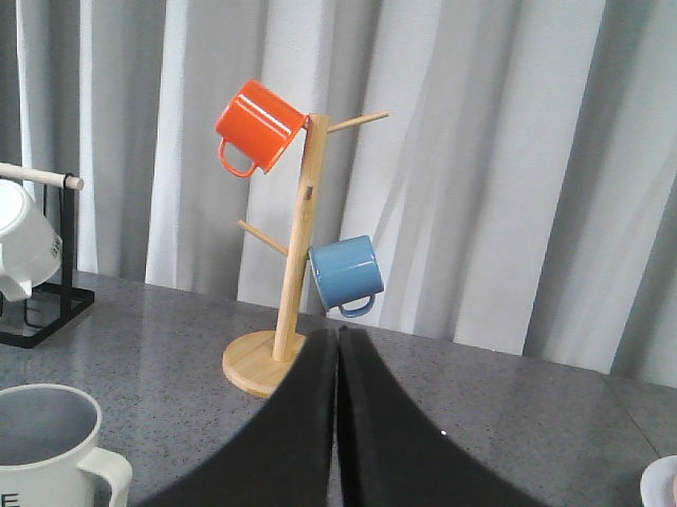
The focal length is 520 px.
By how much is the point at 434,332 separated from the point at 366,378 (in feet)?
2.259

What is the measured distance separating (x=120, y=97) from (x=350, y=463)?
71.9 centimetres

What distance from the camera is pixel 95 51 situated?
2.155ft

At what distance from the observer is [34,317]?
0.611 m

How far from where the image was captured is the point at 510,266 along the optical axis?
689 mm

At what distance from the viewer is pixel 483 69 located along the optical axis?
2.113 feet

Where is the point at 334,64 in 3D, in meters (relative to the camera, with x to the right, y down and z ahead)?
(0.000, -0.218, 0.647)

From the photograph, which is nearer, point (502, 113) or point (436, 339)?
point (502, 113)

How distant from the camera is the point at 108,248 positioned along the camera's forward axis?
765 millimetres

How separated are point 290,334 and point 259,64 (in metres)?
0.353

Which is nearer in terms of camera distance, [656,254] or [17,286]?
[17,286]

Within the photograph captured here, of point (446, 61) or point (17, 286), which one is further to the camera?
point (446, 61)

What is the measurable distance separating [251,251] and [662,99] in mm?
546

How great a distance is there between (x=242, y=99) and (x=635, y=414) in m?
0.582

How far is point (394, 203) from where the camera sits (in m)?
0.677

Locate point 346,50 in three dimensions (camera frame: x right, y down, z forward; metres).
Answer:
(0.015, -0.239, 0.653)

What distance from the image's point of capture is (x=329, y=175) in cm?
71.2

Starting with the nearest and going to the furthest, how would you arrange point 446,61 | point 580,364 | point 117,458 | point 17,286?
point 117,458 < point 17,286 < point 446,61 < point 580,364

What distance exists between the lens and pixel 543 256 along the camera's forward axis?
26.54 inches

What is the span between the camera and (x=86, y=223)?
743 millimetres

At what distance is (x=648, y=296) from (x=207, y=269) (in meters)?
0.616

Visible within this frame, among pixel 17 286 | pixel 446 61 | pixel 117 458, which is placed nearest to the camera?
pixel 117 458

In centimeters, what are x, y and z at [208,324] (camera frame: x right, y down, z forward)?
(-16.2, 10.8, 67.2)
